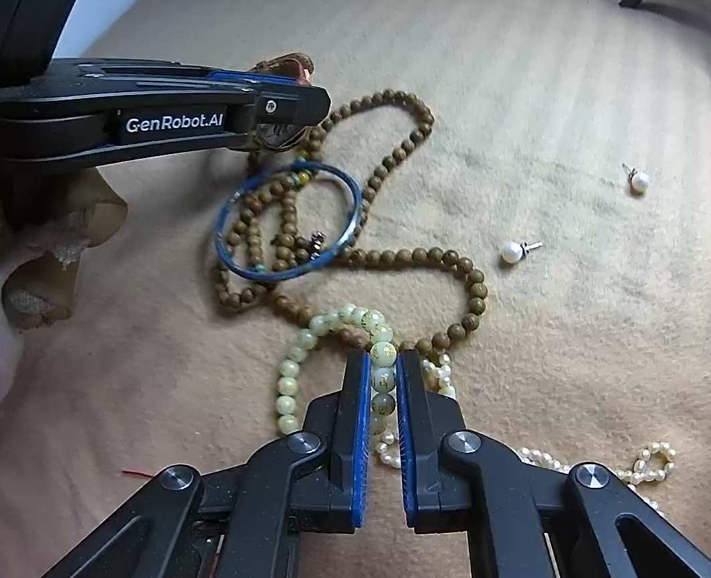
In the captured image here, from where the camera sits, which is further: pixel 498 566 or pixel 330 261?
pixel 330 261

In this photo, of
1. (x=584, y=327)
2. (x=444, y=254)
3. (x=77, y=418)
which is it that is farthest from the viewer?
(x=77, y=418)

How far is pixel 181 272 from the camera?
0.197m

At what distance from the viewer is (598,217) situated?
0.154 metres

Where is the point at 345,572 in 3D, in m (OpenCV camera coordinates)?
(-0.005, 0.106, 0.128)

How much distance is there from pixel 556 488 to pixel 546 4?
0.978ft

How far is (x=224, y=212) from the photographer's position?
7.70 inches

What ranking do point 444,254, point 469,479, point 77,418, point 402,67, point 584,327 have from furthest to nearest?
point 402,67 > point 77,418 > point 444,254 > point 584,327 > point 469,479

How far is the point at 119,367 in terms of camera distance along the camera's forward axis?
187mm

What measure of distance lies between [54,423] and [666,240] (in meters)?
0.333

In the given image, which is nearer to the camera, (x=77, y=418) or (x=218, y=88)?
(x=218, y=88)

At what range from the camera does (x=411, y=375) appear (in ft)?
0.356

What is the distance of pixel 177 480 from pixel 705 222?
8.53 inches

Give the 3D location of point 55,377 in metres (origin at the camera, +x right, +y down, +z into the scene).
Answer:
(-0.183, 0.057, 0.199)

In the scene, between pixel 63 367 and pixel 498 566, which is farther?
pixel 63 367

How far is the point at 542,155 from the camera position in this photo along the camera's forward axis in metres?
0.173

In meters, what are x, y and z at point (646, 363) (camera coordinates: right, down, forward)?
(0.109, 0.031, 0.127)

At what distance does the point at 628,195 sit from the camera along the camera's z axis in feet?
0.505

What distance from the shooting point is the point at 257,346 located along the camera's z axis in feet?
0.562

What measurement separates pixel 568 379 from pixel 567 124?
127mm

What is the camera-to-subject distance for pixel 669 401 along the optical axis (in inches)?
4.67

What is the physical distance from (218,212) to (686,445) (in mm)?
240

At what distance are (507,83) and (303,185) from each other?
0.125m
